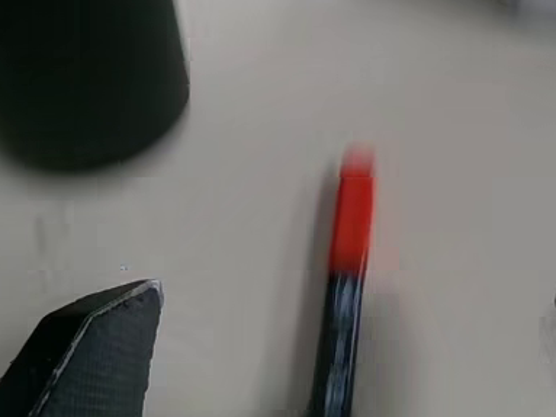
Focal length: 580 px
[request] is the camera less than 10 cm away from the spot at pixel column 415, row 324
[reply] Nope.
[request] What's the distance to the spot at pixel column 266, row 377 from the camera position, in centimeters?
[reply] 13.5 cm.
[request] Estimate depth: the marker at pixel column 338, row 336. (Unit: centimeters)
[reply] 13.3 cm.
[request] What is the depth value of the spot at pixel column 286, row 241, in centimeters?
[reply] 15.5 cm.
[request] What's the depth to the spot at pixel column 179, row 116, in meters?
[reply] 0.174 m.
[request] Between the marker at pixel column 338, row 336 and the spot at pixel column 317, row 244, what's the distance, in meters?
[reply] 0.029 m.
